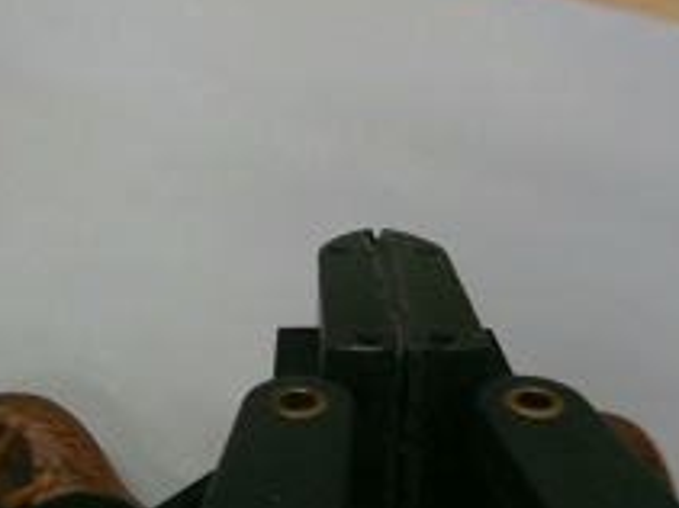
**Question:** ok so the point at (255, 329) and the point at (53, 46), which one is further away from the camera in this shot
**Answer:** point at (53, 46)

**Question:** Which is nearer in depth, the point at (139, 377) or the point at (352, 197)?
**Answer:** point at (139, 377)

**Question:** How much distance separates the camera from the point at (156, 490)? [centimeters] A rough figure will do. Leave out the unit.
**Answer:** 15

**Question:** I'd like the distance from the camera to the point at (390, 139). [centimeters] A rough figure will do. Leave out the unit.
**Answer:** 21

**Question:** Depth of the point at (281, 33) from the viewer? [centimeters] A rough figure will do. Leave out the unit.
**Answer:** 23

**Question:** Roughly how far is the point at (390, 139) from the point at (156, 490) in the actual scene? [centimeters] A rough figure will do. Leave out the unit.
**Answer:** 12

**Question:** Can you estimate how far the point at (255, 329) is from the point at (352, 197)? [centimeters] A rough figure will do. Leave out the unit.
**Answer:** 5

